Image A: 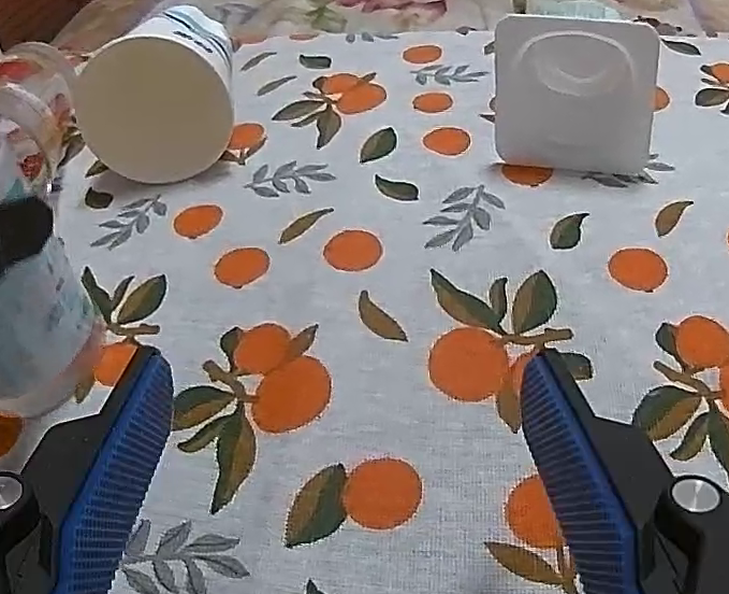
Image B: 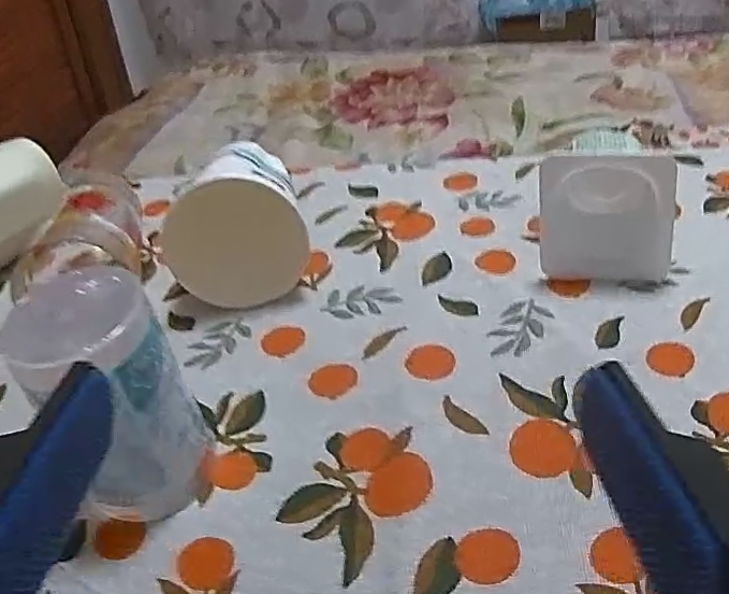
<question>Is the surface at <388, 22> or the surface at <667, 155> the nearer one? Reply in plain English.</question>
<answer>That's the surface at <667, 155>.</answer>
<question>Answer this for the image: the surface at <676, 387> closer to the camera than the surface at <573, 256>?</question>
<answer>Yes.</answer>
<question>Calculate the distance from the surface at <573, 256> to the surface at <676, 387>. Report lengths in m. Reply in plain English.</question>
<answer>Roughly 0.085 m in a straight line.</answer>
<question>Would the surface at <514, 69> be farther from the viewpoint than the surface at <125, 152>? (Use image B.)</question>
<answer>Yes.</answer>
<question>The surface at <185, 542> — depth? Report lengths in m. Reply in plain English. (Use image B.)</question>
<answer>About 0.221 m from the camera.</answer>
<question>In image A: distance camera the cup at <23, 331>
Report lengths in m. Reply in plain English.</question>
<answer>Looks like 0.182 m.</answer>
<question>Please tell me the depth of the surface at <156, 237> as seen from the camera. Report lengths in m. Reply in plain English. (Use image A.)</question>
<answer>Around 0.261 m.</answer>
